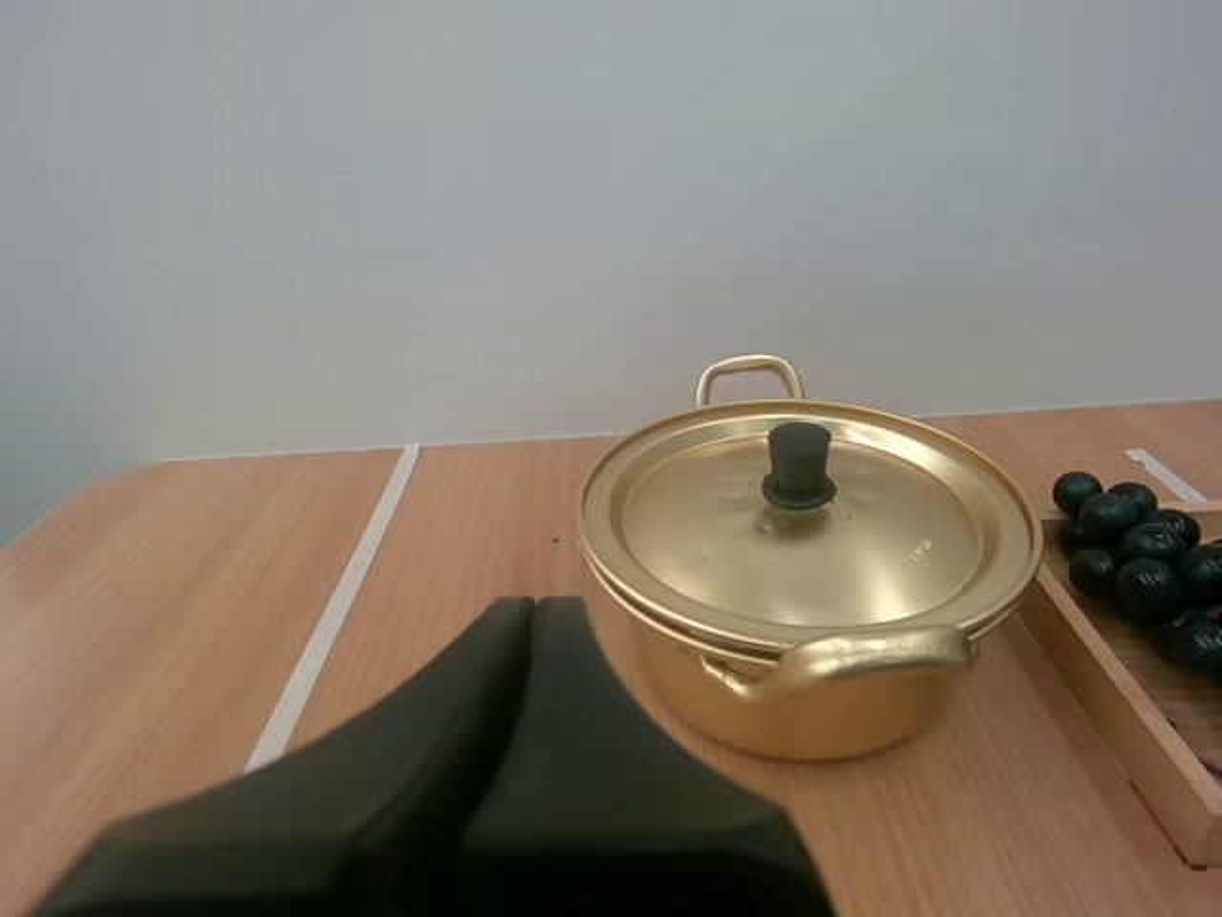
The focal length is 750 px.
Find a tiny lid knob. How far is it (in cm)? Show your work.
Location: (800, 465)
Edges: (799, 423), (799, 511)
Size in pixels = 511 - 423 = 88 px
True size ~ 3.3 cm
Distance from the camera = focal length * true size / size in pixels = 750 * 3.3 / 88 = 28.1 cm
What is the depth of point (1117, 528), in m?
0.312
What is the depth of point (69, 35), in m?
0.381
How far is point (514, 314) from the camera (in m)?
0.465
